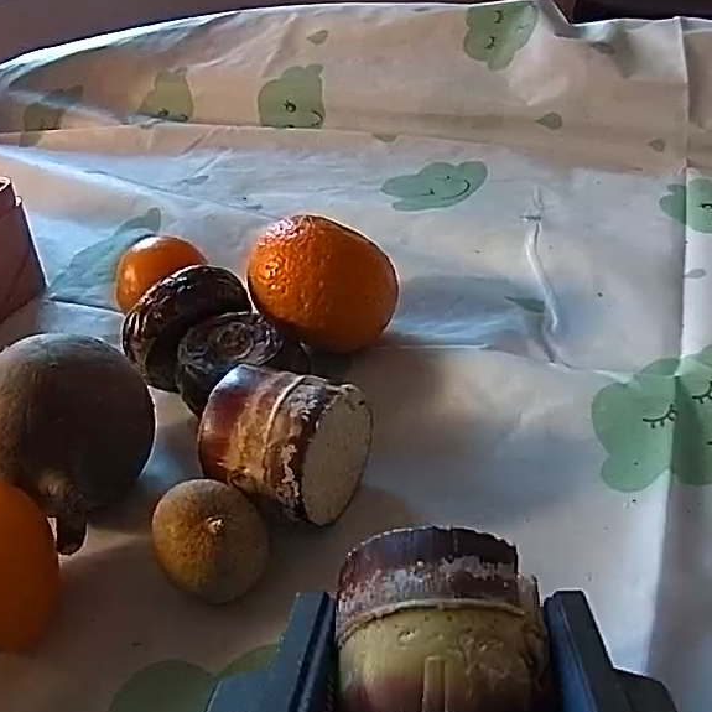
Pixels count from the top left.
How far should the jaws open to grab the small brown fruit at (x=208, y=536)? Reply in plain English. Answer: roughly 0.027 meters
